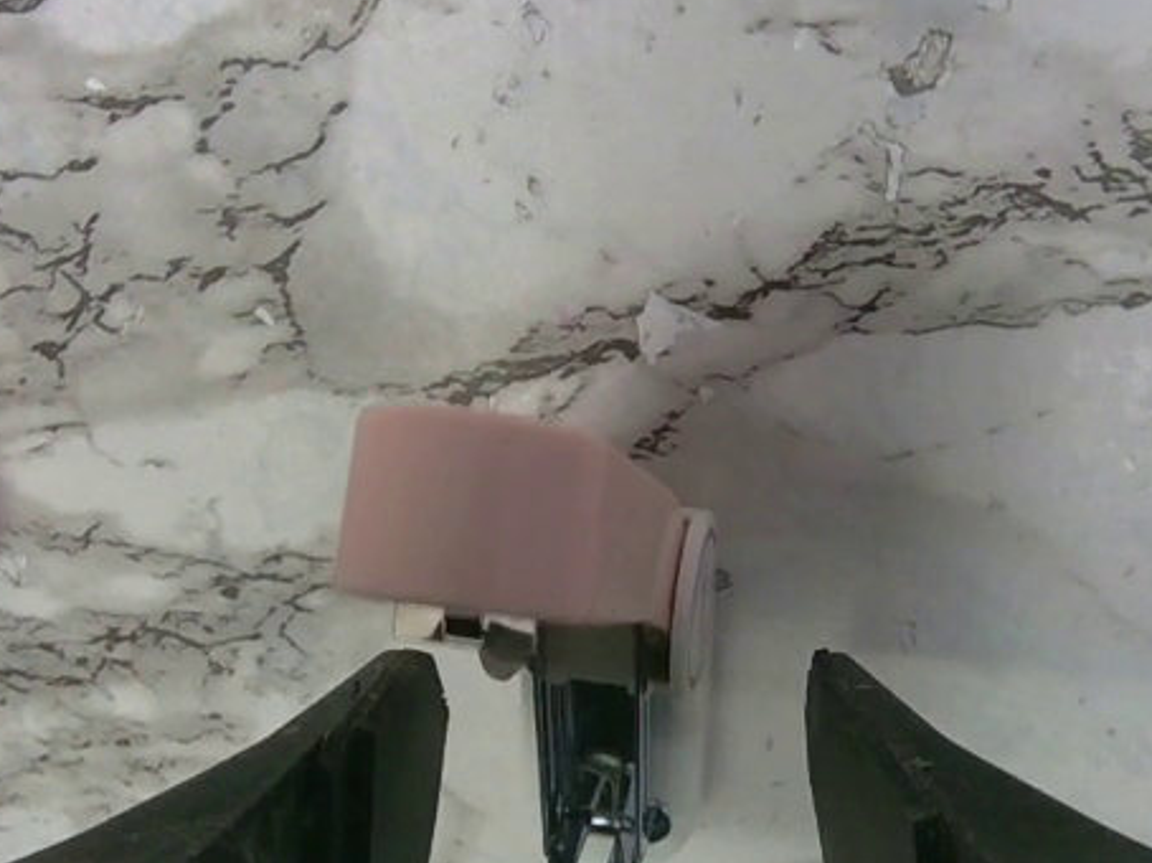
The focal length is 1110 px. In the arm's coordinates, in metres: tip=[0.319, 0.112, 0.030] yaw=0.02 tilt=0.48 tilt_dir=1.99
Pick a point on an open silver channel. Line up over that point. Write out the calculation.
Open silver channel: at (600, 770)
Where the gripper would land: (619, 674)
Error right in the picture ≈ -0.002 m
Error up in the picture ≈ -0.015 m
Picture right, in the arm's axes = (cos(yaw), sin(yaw)) = (cos(0.02), sin(0.02)) = (1.000, 0.020)
Picture up, in the arm's axes = (-sin(yaw), cos(yaw)) = (-0.020, 1.000)
Move = error right × picture right + error up × picture up = -0.002 × (1.000, 0.020) + (-0.015) × (-0.020, 1.000) = (-0.002, -0.015) m
Target = tip + move = (0.319, 0.112) + (-0.002, -0.015) = (0.317, 0.097) m
Distance to move = √((-0.002)² + (-0.015)²) = 0.015 m
Already lined up (within 0.02 m)? 0.015 < 0.02, so yes
